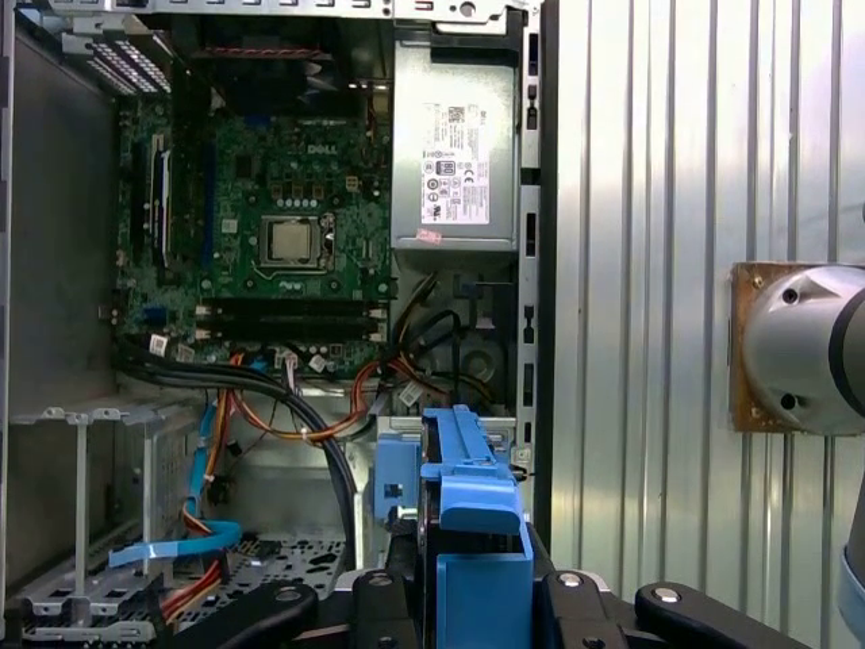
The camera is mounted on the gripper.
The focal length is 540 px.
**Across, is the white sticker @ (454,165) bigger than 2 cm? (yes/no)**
yes

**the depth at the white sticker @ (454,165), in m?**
The distance between the lens and the white sticker @ (454,165) is 0.335 m.

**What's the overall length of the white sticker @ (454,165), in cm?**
In the real world, the longest dimension of the white sticker @ (454,165) is about 7.5 cm.

